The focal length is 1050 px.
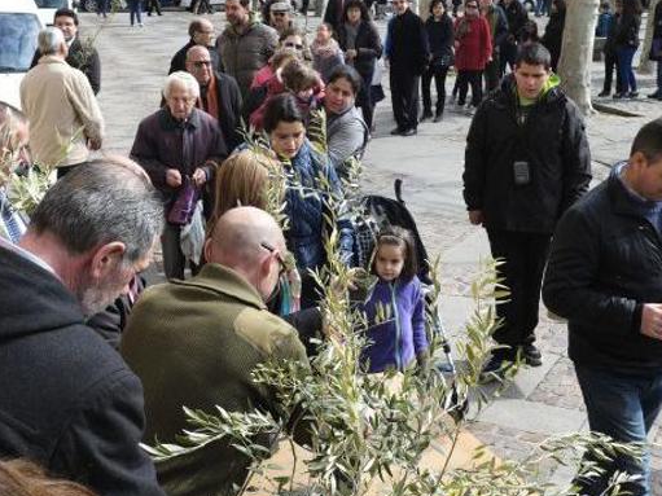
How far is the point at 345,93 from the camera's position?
21.7 ft

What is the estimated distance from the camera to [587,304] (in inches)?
151

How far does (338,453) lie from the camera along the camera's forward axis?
199 cm

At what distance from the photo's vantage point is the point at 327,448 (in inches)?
81.6

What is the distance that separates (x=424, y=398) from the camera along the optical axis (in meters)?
2.00

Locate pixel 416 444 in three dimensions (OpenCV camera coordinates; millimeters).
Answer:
(160, 367, 1943)

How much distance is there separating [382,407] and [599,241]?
2118 millimetres

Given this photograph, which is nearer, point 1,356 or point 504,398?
point 1,356

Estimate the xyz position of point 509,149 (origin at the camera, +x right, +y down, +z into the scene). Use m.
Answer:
(1.02, -0.56, 5.97)

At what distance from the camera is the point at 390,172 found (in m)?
11.9

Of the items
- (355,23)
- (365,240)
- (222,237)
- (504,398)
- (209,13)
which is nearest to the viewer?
(222,237)

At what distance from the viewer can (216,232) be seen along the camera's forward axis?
3.03 metres

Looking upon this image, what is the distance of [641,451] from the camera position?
2356 mm

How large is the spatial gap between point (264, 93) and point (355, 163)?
559 cm

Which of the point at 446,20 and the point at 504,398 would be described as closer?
the point at 504,398

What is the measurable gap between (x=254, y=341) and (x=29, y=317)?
808 mm

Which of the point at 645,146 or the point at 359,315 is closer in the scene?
the point at 359,315

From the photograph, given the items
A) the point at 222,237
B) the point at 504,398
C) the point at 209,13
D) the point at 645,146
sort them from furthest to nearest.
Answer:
the point at 209,13 > the point at 504,398 > the point at 645,146 > the point at 222,237

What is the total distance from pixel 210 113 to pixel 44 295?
593cm

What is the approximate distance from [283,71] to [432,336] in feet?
18.0

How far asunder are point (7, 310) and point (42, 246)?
0.43 meters

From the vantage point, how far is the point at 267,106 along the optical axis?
18.5 feet

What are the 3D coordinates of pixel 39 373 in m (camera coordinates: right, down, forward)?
(-0.53, 0.23, 1.92)
